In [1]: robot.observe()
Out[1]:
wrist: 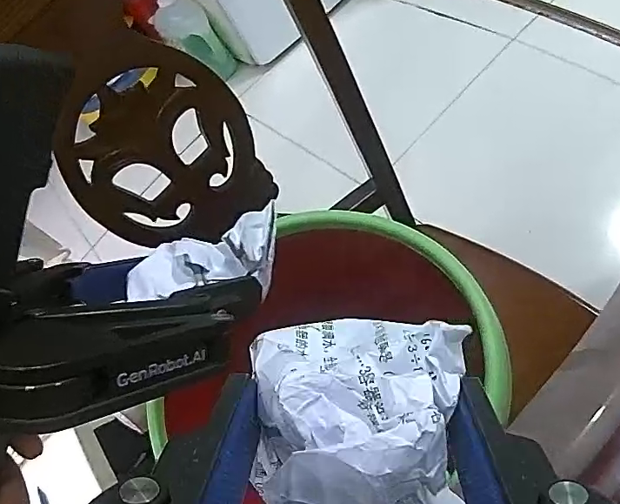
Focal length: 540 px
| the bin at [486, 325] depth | 29.1 cm |
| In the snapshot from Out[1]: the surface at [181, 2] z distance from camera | 142.2 cm |
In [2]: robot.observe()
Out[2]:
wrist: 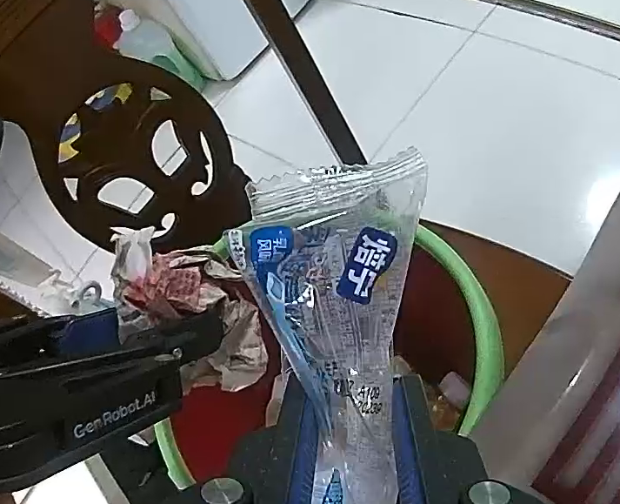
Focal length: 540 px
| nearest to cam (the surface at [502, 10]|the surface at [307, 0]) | The surface at [502, 10] |
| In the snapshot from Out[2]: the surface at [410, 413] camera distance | 10.1 cm |
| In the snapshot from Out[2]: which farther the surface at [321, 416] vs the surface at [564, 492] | The surface at [564, 492] |
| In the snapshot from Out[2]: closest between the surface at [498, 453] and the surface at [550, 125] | The surface at [498, 453] |
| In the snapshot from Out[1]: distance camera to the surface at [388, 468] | 10.4 cm |
